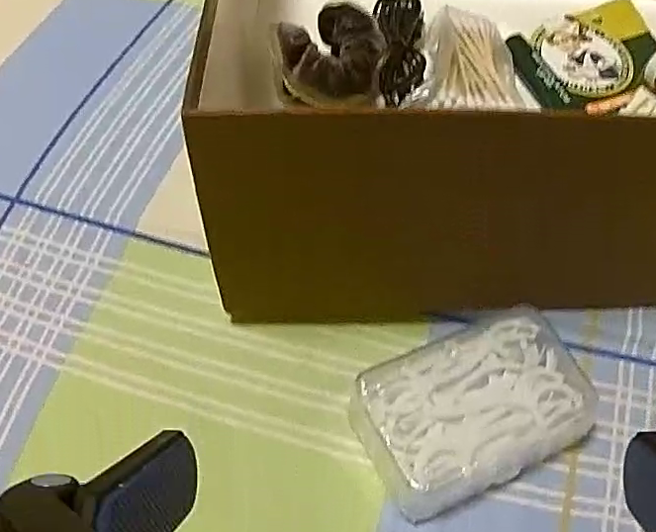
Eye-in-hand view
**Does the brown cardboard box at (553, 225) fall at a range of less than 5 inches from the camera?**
no

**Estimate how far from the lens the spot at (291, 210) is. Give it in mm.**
251 millimeters

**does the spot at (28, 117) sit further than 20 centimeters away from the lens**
yes

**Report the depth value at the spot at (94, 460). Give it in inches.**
10.9 inches

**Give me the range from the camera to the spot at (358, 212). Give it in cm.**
25.1 centimeters

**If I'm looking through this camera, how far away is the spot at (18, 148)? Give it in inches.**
14.6 inches

